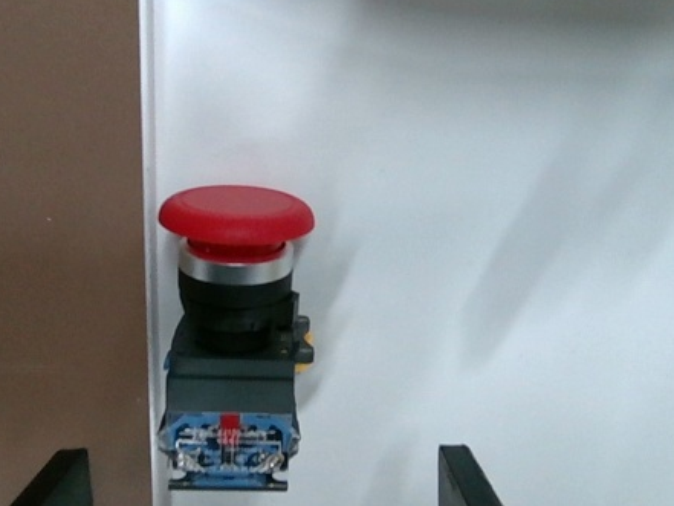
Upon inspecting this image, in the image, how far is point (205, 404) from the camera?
6.80 inches

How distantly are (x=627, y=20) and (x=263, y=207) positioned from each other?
13.3cm

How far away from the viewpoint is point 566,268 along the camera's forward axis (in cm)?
22.4

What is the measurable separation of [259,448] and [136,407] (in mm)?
193

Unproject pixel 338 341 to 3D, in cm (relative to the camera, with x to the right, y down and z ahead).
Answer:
(0.0, 3.4, 22.6)

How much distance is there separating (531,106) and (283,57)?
0.278 feet

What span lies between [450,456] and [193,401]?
0.075 m

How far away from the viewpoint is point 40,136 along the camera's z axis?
29.1 centimetres

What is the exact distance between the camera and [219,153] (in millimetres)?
194

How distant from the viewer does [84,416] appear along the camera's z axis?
339mm

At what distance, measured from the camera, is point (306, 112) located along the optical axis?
193mm

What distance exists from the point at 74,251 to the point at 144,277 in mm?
40

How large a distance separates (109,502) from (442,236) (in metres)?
0.279

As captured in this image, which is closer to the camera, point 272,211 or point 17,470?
point 272,211

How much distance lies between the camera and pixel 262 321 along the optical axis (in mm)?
178

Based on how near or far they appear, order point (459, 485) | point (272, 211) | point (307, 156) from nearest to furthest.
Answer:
point (459, 485) → point (272, 211) → point (307, 156)

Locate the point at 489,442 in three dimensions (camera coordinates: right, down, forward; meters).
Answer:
(0.063, 0.078, 0.249)

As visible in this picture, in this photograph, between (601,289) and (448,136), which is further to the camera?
(601,289)

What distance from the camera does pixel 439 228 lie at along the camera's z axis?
0.698 ft

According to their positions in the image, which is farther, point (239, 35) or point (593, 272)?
point (593, 272)

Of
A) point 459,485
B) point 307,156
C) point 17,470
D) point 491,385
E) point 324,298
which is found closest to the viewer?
point 459,485

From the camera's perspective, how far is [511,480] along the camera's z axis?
0.839ft

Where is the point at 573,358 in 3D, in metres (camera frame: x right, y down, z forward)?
(0.093, 0.041, 0.238)
